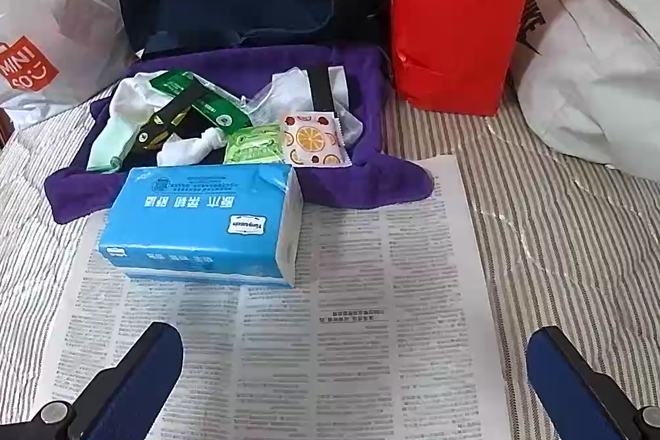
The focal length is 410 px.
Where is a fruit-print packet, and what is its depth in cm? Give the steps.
Pixel: (311, 138)
Edges: (283, 142), (342, 137)
Span in pixels = sqrt((342 - 283)^2 + (142 - 137)^2) = 59 px
Real span ≈ 5.7 cm
Distance = focal length * real span / span in pixels = 410 * 5.7 / 59 = 39.6 cm
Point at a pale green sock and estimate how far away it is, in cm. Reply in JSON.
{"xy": [107, 151], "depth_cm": 37.8}
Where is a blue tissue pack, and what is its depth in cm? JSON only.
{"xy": [206, 223], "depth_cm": 28.2}
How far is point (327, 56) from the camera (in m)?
0.46
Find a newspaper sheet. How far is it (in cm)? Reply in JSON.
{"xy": [347, 342], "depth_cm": 28.4}
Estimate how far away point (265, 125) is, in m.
0.39
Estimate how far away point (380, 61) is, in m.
0.44
